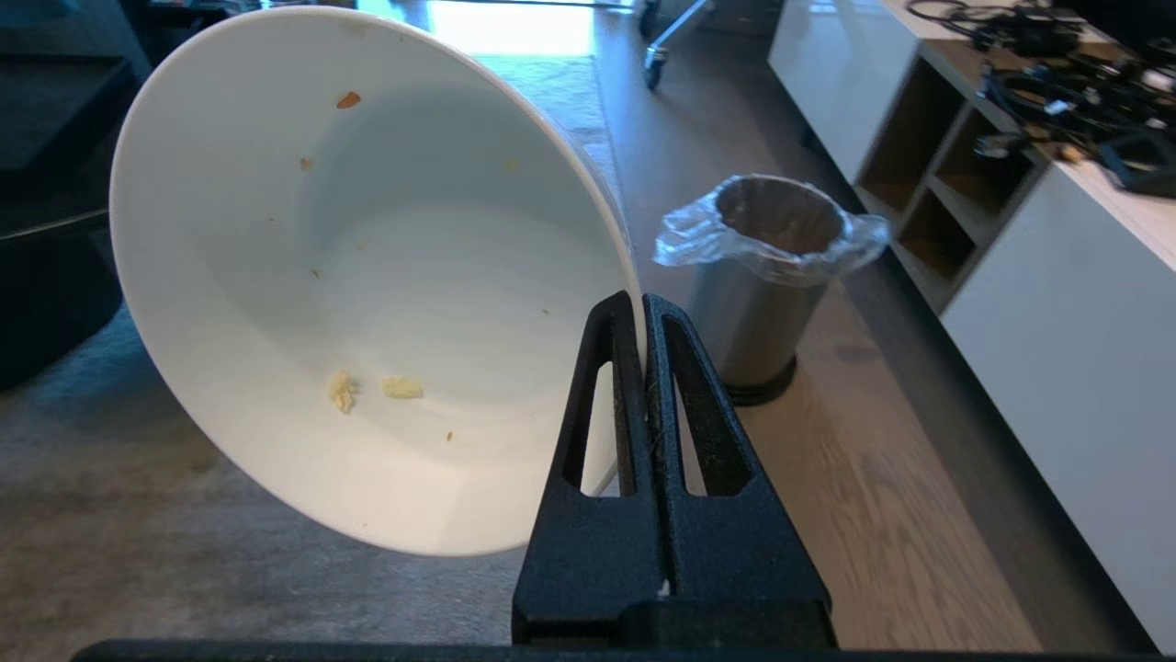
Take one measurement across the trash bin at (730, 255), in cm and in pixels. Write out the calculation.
Real size: about 24.7 cm
Edge pixels: (669, 213), (811, 312)
Apparent size = sqrt((811 - 669)^2 + (312 - 213)^2) = 173 px
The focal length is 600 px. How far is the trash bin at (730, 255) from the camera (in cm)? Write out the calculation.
Distance = focal length * real size / apparent size = 600 * 24.7 / 173 = 85.7 cm
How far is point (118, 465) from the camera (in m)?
0.836
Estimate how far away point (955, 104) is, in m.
1.069
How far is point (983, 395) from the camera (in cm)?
103.5
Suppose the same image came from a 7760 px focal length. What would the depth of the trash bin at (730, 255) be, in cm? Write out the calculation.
Distance = focal length * real size / apparent size = 7760 * 24.7 / 173 = 1107.9 cm
